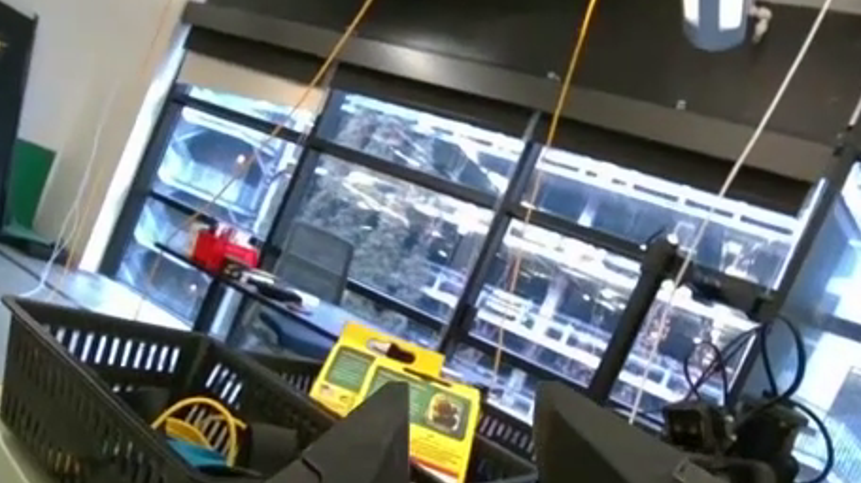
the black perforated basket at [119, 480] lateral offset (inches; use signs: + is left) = 4.3
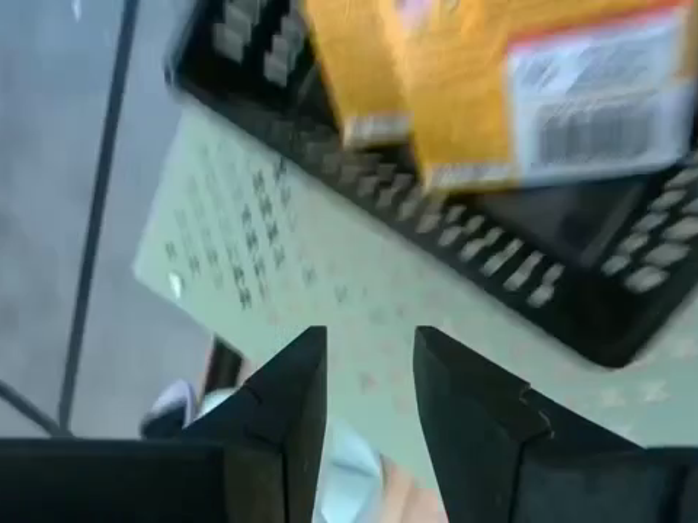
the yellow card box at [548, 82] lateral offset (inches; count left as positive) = -2.1
